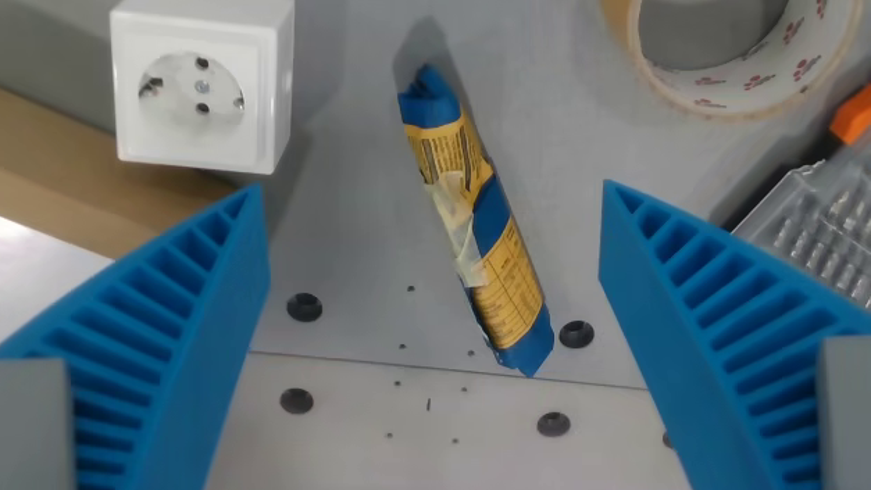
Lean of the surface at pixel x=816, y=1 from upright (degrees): 0
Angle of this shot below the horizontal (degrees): 59
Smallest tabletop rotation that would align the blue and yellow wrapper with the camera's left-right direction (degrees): 70
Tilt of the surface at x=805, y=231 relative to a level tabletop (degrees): 8
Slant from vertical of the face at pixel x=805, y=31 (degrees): 0
